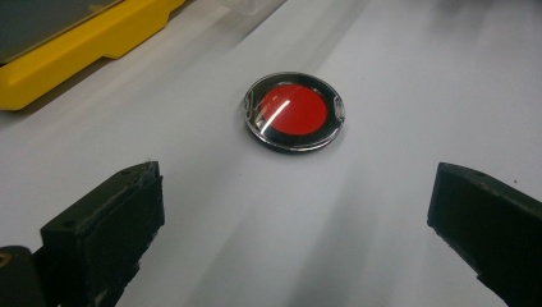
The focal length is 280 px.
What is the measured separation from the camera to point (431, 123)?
0.593 ft

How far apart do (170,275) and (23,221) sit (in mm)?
76

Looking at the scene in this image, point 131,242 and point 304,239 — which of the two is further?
point 304,239

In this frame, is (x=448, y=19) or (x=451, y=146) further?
(x=448, y=19)

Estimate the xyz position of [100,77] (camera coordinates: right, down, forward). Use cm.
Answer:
(-11.4, -5.1, 18.6)

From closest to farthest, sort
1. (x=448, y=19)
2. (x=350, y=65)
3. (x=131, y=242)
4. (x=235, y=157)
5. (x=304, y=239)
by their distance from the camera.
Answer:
(x=131, y=242)
(x=304, y=239)
(x=235, y=157)
(x=350, y=65)
(x=448, y=19)

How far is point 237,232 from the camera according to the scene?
134mm

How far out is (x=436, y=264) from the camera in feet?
0.425

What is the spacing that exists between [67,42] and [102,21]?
28 mm

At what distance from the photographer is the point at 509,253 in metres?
0.064

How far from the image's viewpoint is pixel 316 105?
0.571ft

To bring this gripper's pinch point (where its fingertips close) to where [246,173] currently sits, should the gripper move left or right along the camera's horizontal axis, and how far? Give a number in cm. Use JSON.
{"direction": "left", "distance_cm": 2.4}

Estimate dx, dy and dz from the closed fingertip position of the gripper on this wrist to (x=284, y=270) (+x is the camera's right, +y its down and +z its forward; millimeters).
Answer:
(-4, 47, 12)

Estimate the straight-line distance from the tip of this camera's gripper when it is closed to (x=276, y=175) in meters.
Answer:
0.041

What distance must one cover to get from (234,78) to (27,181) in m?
0.132

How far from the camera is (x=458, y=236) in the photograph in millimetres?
77

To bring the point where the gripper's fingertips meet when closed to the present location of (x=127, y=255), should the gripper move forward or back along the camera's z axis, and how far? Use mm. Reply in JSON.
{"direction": "back", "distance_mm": 44}

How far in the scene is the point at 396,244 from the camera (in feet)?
0.439

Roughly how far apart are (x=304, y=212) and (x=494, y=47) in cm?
22.8

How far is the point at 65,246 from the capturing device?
5.4 cm

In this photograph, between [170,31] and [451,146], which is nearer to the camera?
[451,146]

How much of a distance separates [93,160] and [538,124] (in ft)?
0.919

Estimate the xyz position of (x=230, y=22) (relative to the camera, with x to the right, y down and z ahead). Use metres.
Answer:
(-0.033, -0.111, 0.234)

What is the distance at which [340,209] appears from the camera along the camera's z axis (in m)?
0.143

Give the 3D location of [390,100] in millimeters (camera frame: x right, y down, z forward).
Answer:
(84, -36, 191)

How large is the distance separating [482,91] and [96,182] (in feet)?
0.853

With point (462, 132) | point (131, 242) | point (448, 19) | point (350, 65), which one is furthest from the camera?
point (448, 19)
